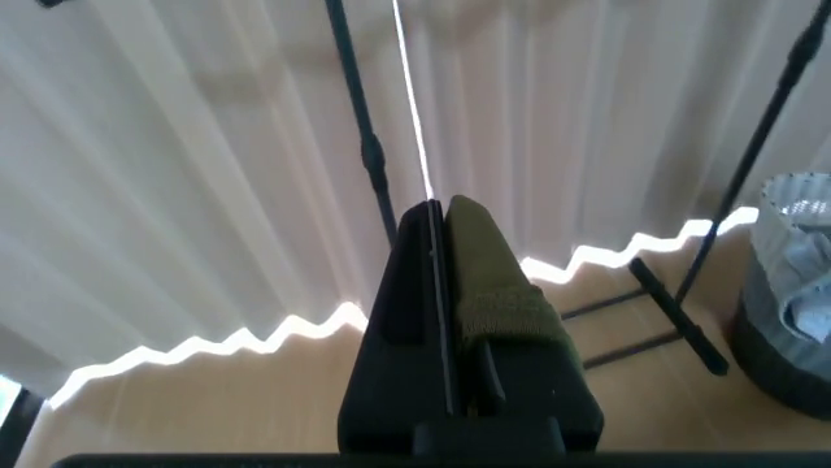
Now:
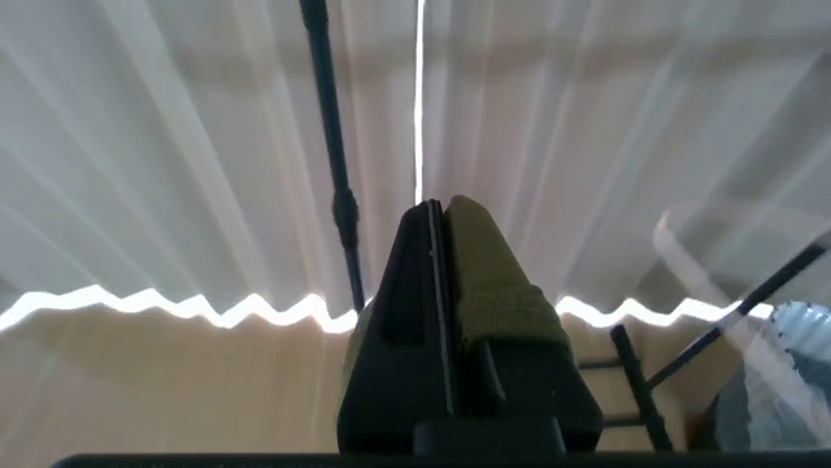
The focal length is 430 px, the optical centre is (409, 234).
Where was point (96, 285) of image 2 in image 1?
[142, 345]
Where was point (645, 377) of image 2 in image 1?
[672, 296]
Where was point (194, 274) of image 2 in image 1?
[235, 304]
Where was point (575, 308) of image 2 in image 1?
[590, 255]
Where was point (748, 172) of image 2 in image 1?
[703, 74]
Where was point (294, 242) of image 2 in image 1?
[319, 246]
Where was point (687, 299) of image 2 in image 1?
[688, 220]
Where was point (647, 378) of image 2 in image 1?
[673, 297]
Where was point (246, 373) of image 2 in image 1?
[299, 389]
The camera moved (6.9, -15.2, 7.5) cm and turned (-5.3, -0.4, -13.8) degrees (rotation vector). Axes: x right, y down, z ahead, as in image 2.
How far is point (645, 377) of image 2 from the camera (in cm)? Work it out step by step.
In image 1: (672, 296)
Lens distortion: small
Corrected for the turn = (672, 296) rotated by (5.3, 0.4, 13.8) degrees = (655, 317)
Disparity in y = 317 - 377 = -60 px
Pixels from centre = 317 - 234 = 83 px
Depth = (focal length · move down - pixels from centre · move ahead) / disparity = (430 · (-15.2) - 83 · 7.5) / (-60) = (-6536 - 622.5) / (-60) = -7158.5 / (-60) = 119.3 cm
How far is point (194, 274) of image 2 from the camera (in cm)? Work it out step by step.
In image 1: (235, 304)
Lens distortion: small
Corrected for the turn = (235, 304) rotated by (5.3, 0.4, 13.8) degrees = (233, 221)
Disparity in y = 221 - 274 = -53 px
Pixels from centre = 221 - 234 = -13 px
Depth = (focal length · move down - pixels from centre · move ahead) / disparity = (430 · (-15.2) - (-13) · 7.5) / (-53) = (-6536 - (-97.5)) / (-53) = -6438.5 / (-53) = 121.5 cm
